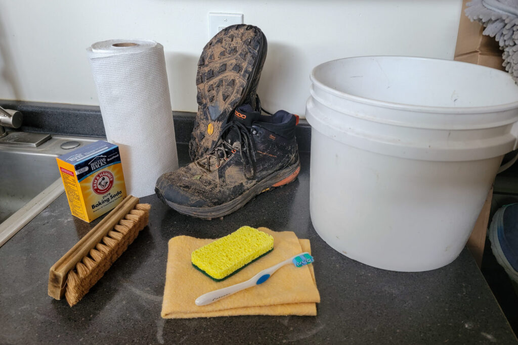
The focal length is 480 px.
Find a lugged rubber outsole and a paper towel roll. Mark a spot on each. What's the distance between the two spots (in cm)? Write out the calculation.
Lugged rubber outsole: at (242, 198), depth ≈ 85.6 cm
Paper towel roll: at (136, 109), depth ≈ 82.9 cm
Gap in the image plane ≈ 23.7 cm
Depth gap = 85.6 - 82.9 = 2.7 cm
Straight-line distance = sqrt(gap in the image plane^2 + depth gap^2) = sqrt(23.7^2 + 2.7^2) = 23.9 cm
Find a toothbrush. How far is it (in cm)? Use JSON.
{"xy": [253, 280], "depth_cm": 67.4}
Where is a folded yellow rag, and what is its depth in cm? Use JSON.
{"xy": [249, 300], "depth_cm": 65.6}
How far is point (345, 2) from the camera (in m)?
0.912
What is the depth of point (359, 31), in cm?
93.3
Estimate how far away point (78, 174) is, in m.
0.763
